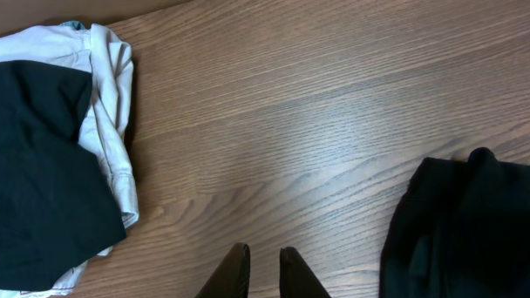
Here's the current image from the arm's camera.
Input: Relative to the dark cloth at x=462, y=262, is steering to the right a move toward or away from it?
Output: Toward.
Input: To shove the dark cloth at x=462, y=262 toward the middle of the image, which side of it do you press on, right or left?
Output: Right.
